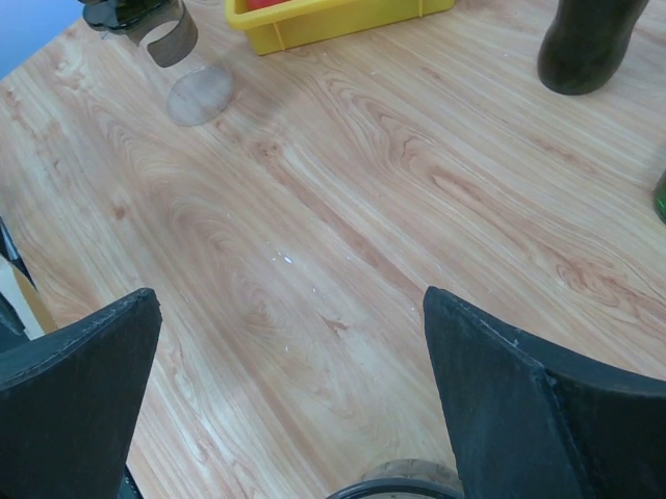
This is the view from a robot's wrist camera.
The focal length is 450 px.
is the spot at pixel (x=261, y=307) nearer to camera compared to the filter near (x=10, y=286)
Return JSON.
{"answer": false}
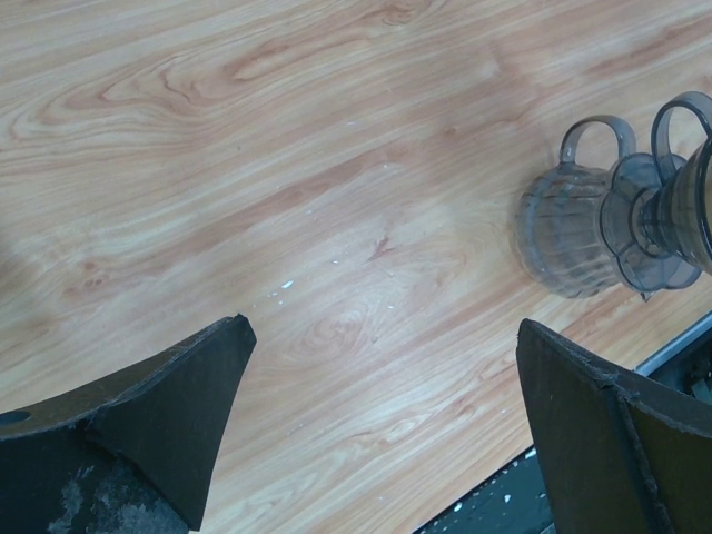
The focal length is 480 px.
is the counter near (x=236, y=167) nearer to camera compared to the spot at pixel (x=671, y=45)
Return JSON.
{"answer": true}
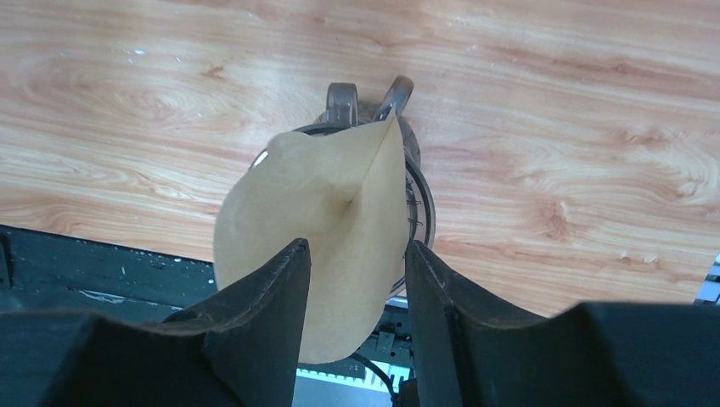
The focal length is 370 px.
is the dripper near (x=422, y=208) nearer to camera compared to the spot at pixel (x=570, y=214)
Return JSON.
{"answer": true}
